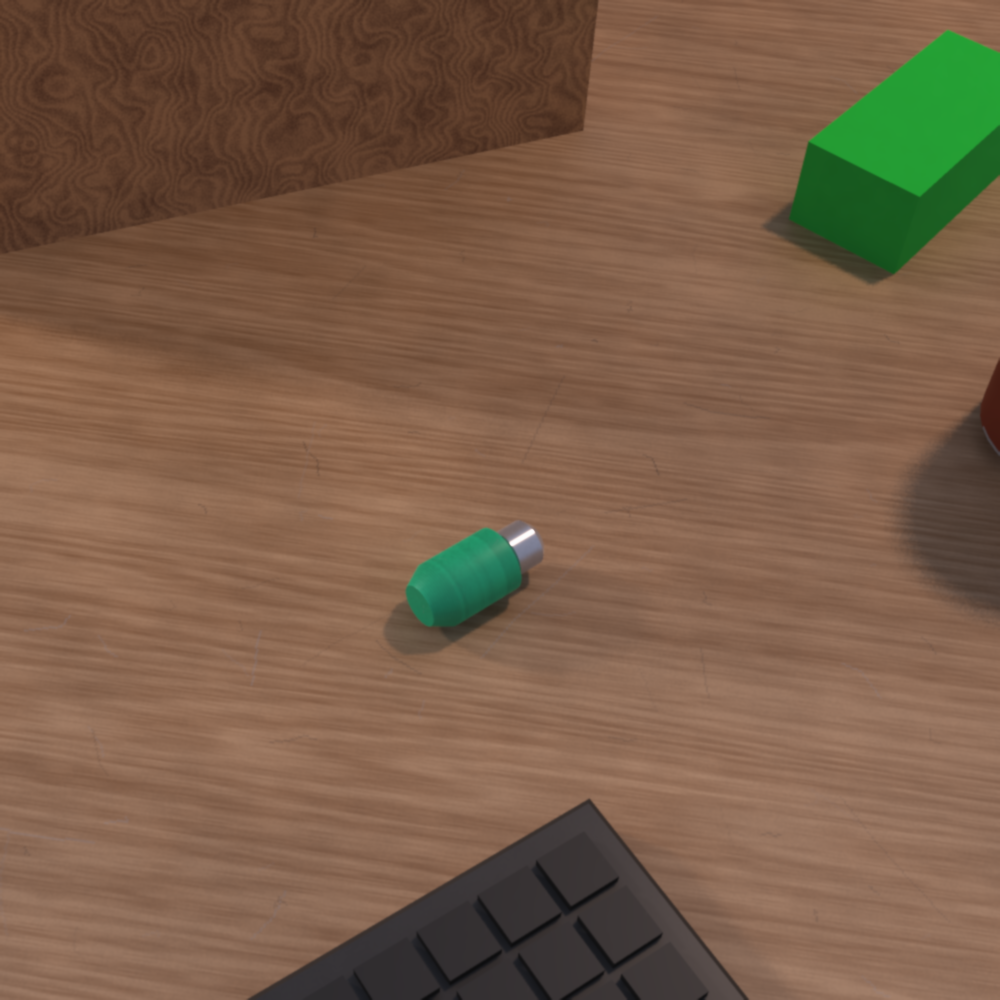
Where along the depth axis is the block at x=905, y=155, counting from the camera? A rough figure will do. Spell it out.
Sixty centimetres

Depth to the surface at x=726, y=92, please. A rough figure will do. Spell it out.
Sixty-nine centimetres

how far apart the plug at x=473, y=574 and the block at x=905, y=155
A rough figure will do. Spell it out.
Twenty-six centimetres

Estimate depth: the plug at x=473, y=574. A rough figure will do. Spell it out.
Forty-seven centimetres

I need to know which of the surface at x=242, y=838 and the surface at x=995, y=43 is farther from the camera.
The surface at x=995, y=43

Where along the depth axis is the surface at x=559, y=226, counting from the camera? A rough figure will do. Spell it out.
Sixty-two centimetres

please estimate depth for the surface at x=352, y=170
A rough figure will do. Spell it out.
Sixty-two centimetres

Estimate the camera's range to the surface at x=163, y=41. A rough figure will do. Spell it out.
Fifty-five centimetres

